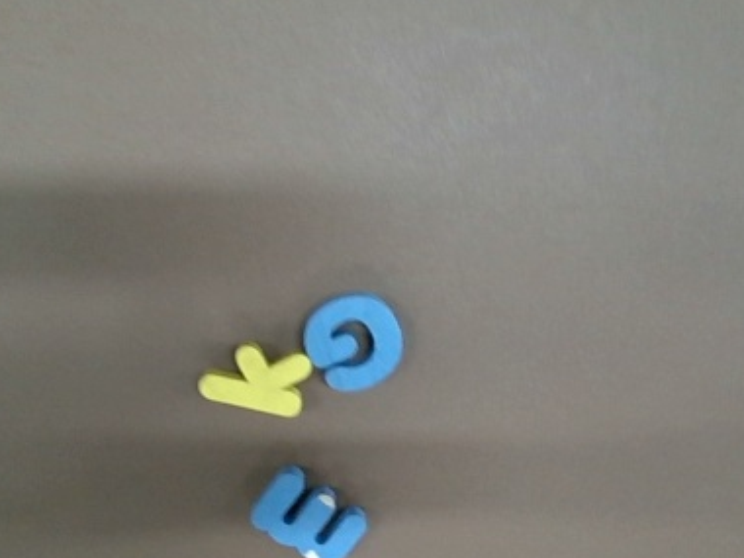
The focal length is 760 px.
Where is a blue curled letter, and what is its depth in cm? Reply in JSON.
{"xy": [353, 367], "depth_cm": 25.3}
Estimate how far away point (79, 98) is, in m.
0.228
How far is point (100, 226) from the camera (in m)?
0.237
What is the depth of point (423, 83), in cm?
23.7
